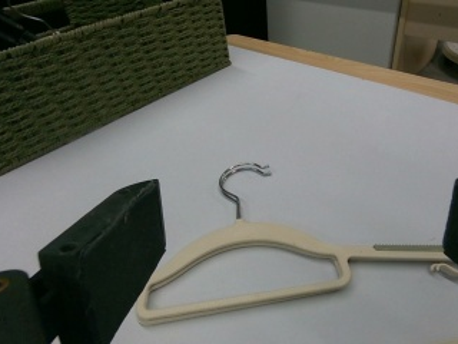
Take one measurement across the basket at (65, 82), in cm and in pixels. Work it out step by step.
Physical size ≈ 11.7 cm
Edges: (80, 27), (109, 122)
Size in the image = √((109 - 80)² + (122 - 27)²) = 99 px
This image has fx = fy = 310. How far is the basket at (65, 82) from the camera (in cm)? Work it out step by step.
Depth = focal length · physical size / size in the image = 310 · 11.7 / 99 = 36.6 cm
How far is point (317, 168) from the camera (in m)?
0.324
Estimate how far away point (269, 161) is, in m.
0.338
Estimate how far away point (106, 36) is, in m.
0.381
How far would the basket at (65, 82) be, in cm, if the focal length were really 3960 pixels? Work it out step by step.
Depth = focal length · physical size / size in the image = 3960 · 11.7 / 99 = 468.0 cm
